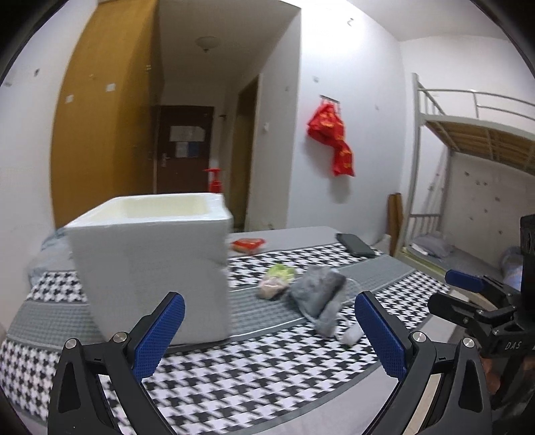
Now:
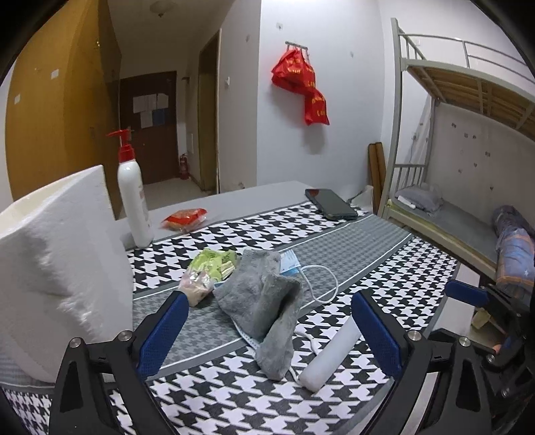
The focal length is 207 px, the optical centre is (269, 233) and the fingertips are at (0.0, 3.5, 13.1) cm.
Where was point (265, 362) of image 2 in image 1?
[323, 325]
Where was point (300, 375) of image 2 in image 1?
[342, 337]
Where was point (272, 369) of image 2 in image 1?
[326, 330]
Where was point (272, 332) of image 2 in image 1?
[327, 307]
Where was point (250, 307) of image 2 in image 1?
[312, 295]
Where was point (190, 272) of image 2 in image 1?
[267, 277]
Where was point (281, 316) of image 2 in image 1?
[333, 298]
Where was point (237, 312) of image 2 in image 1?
[303, 299]
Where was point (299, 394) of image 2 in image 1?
[342, 347]
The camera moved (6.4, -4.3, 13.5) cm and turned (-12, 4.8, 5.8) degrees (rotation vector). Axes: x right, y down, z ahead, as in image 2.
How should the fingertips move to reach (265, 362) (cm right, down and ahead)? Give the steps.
In image 1: (323, 325)
Lens distortion: noticeable, but triangulation still works here
Corrected for the turn = (323, 325) rotated by (12, -4.8, -5.8) degrees = (308, 271)
Disparity in y = 271 − 362 = -91 px
Pixels from centre = 271 − 233 = 38 px
Depth = (focal length × move down − pixels from centre × move ahead) ÷ disparity = (207 × (-4.3) − 38 × 13.5) ÷ (-91) = (-890.1 − 513) ÷ (-91) = -1403.1 ÷ (-91) = 15.4 cm
Right of the camera ≈ -0.3 cm
Down from the camera ≈ 11.2 cm
From the fingertips = (right, down, depth) − fingertips = (-0.3, 11.2, 15.4) − (0.0, 3.5, 13.1) = (-0.3, 7.7, 2.3) cm
Between the fingers? no
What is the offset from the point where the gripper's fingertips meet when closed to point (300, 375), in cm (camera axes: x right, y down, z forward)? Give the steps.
In image 1: (342, 337)
Lens distortion: too large to triangulate
Depth ≈ 13.8 cm
Right of the camera ≈ 2.6 cm
Down from the camera ≈ 11.6 cm
From the fingertips = (right, down, depth) − fingertips = (2.6, 11.6, 13.8) − (0.0, 3.5, 13.1) = (2.6, 8.1, 0.7) cm
Between the fingers? no
